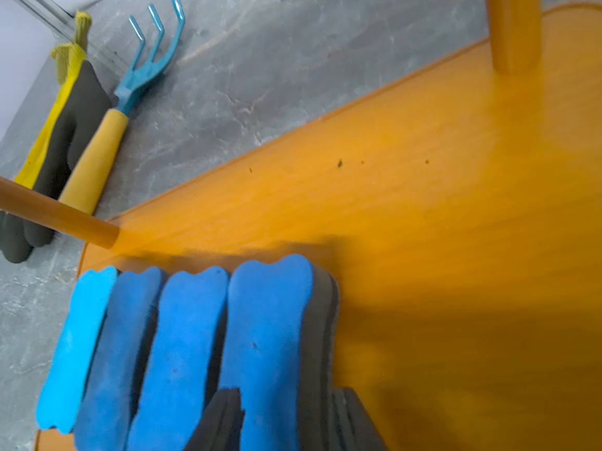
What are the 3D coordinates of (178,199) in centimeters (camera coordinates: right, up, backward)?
(-7.5, 1.5, -20.9)

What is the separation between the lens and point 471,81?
142 millimetres

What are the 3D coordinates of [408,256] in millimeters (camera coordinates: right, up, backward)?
(38, -10, -126)

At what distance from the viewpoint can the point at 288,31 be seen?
0.225 metres

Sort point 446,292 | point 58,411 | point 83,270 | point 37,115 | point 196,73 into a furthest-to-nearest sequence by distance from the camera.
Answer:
point 37,115, point 196,73, point 83,270, point 58,411, point 446,292

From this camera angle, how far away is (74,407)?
0.148 m

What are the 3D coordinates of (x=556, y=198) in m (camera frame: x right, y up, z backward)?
(0.078, 0.008, -0.111)

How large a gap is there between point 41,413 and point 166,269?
0.081m

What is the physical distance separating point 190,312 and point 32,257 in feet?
0.830

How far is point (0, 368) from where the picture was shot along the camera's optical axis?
255 millimetres

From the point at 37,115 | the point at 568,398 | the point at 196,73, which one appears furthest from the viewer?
the point at 37,115

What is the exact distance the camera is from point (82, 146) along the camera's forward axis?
10.94 inches

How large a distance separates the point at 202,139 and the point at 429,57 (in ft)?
0.472

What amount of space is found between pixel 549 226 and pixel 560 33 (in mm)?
73

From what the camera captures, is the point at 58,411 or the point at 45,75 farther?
the point at 45,75

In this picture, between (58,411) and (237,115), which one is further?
(237,115)

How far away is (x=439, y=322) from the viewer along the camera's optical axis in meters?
0.114

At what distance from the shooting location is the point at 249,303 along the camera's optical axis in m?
0.122

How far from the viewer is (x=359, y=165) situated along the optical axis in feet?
0.501

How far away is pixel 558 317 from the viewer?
0.329ft

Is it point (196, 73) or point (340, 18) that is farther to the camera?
point (196, 73)

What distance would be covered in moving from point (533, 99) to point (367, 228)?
7.1 cm

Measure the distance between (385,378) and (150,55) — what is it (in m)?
0.342
